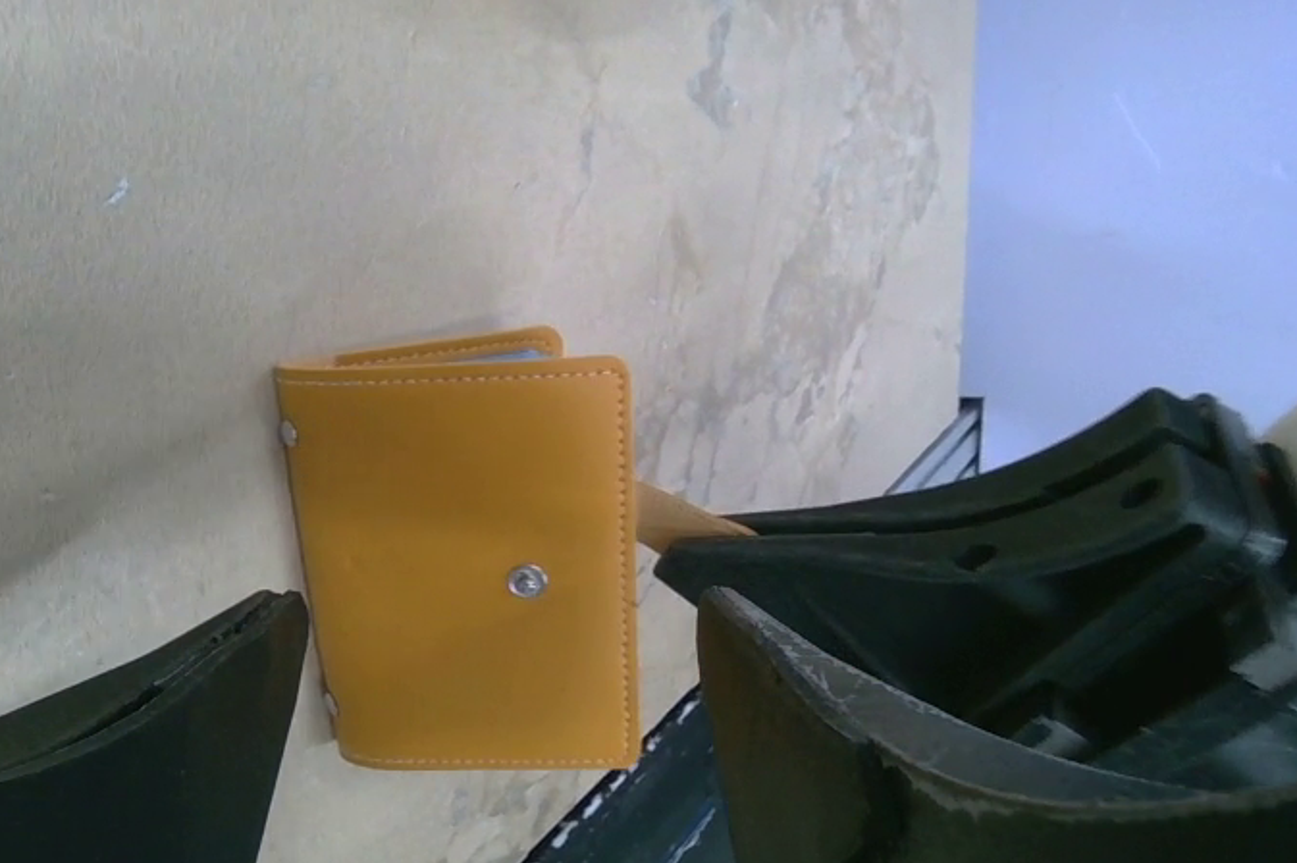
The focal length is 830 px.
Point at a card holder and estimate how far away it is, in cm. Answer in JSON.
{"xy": [457, 438], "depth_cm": 18.4}
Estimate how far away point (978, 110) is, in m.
0.58
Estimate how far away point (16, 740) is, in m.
0.08
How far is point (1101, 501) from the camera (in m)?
0.16
